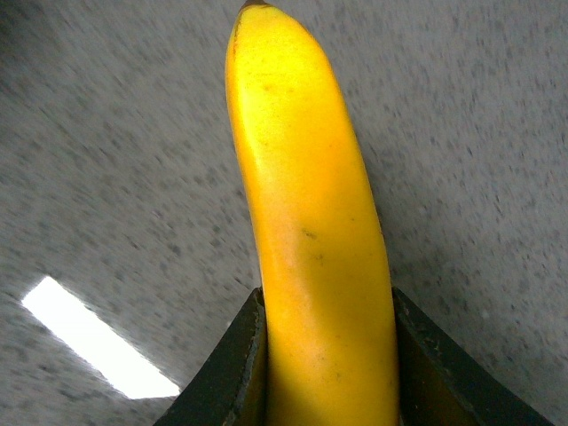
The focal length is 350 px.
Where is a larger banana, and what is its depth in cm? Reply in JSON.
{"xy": [320, 246], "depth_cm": 7.8}
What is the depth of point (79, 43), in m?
0.150
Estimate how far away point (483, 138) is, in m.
0.160
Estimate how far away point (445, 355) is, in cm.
7.2
